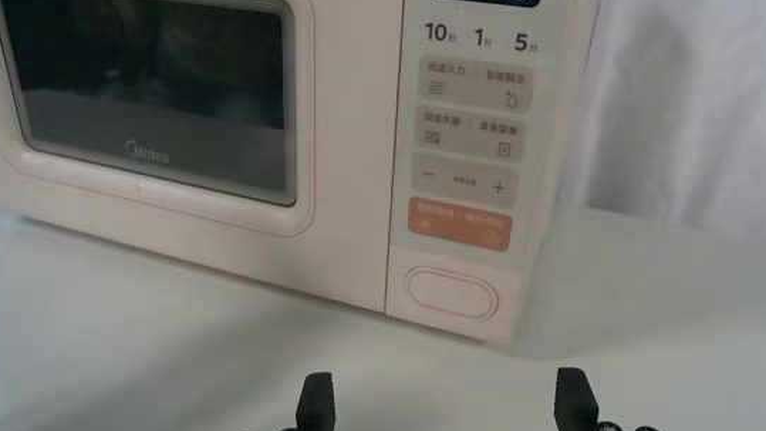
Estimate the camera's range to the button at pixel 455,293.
333 millimeters
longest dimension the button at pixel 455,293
56 millimeters
